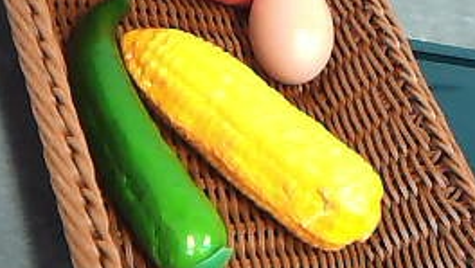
gripper aperture needed for the corn? Roughly is fine.
Answer:
approximately 4 cm
The pinkish-tan egg is how far from the camera? Roughly is fine.
Answer:
approximately 41 cm
Please tell me the depth of the green pepper seen at 177,225 as seen from the camera. Roughly is fine.
Answer:
approximately 32 cm
How long is it, the corn? Roughly is fine.
Answer:
approximately 14 cm
